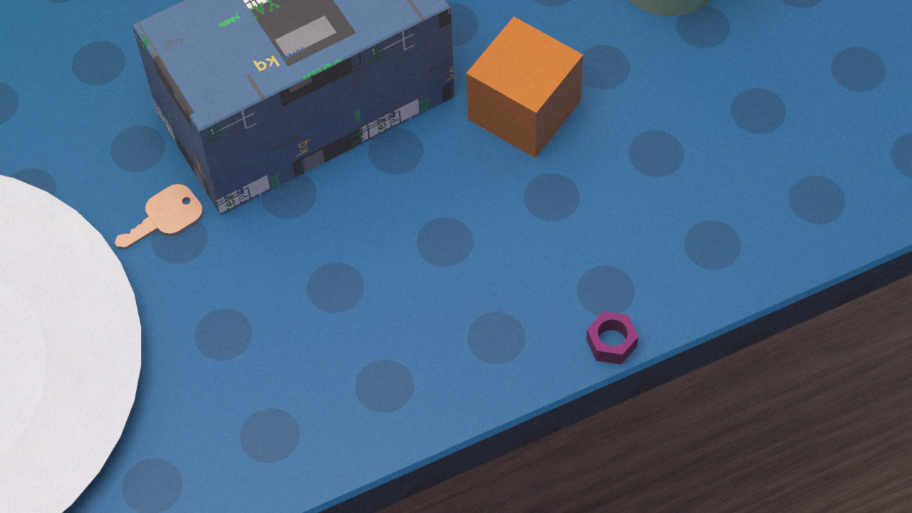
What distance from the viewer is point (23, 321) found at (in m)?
0.850

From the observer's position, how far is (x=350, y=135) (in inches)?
34.79

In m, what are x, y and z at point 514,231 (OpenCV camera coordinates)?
(0.026, -0.011, 0.871)

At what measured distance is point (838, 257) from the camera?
86.1 centimetres

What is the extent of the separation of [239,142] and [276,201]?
5.1cm

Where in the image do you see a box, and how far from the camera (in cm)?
(289, 82), 82.7 cm

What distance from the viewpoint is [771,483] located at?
147.0cm

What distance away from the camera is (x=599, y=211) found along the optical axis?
0.875 metres

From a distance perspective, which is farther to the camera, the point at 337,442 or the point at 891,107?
the point at 891,107

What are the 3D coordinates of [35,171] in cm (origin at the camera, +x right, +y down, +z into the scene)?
(-19.4, -3.9, 89.3)

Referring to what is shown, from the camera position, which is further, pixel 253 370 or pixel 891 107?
pixel 891 107

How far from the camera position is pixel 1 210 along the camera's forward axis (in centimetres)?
86.9

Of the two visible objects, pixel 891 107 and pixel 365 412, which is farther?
pixel 891 107

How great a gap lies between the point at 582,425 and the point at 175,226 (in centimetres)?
67.8

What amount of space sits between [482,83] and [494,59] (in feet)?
0.044

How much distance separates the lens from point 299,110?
0.846 metres

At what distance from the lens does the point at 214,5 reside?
0.848 metres

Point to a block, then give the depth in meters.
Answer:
(524, 87), 0.864 meters
